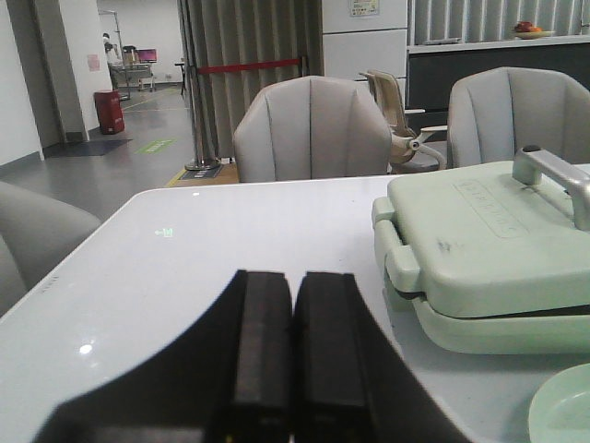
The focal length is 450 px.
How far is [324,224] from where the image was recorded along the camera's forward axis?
2.330 feet

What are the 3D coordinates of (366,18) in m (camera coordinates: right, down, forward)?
(0.446, -1.149, 2.871)

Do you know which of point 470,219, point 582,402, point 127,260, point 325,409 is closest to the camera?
point 325,409

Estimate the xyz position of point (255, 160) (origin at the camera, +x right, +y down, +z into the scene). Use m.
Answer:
(-0.122, -0.125, 1.378)

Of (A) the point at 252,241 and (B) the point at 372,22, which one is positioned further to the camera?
(B) the point at 372,22

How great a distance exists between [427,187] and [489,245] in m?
0.149

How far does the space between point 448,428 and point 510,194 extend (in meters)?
0.448

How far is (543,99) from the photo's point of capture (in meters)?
1.292

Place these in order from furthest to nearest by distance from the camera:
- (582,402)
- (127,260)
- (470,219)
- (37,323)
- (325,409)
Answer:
(127,260)
(37,323)
(470,219)
(582,402)
(325,409)

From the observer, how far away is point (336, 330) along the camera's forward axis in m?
0.088

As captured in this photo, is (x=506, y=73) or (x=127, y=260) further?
(x=506, y=73)

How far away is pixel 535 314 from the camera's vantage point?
0.346 meters

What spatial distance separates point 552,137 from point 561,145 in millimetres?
32

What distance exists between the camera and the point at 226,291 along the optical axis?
0.336ft

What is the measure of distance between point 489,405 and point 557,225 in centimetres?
16.1

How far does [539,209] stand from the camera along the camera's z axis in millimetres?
421

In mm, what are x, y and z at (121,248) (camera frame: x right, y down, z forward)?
(-258, 70, 671)

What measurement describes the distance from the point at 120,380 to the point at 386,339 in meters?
0.048

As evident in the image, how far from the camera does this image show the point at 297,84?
4.683 ft

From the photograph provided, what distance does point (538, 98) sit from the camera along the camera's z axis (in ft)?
4.249

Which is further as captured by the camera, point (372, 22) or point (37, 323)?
point (372, 22)

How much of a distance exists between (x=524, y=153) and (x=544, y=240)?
0.126 m

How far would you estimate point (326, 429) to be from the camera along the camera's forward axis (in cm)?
6.6
